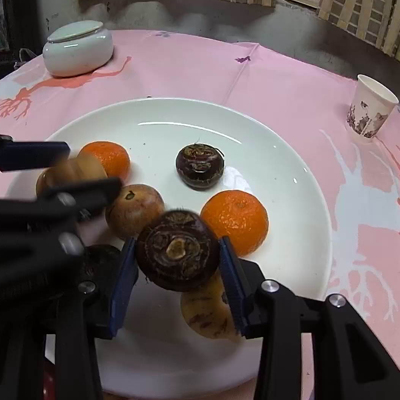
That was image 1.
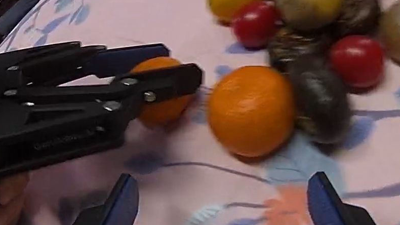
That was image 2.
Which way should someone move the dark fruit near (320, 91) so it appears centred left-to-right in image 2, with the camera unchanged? left
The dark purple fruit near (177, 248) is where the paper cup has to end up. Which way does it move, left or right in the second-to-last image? left
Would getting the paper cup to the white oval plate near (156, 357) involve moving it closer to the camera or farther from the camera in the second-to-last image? closer
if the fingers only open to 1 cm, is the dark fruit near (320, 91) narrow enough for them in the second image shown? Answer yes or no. no
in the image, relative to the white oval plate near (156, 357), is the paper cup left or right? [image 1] right
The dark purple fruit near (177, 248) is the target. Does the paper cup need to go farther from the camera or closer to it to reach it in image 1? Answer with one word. closer
